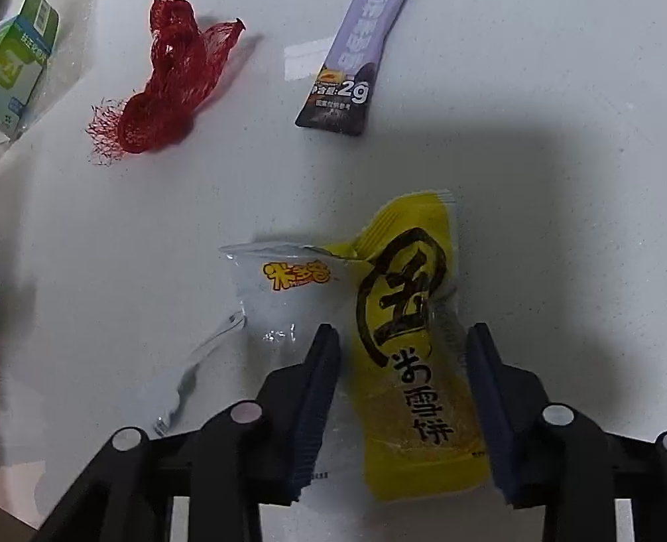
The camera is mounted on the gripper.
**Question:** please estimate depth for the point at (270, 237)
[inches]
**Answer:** 6.0

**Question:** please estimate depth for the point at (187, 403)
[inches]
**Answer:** 5.9

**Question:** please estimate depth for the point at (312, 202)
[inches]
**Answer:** 6.0

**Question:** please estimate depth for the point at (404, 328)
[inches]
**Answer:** 4.4

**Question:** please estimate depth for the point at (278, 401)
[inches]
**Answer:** 3.4

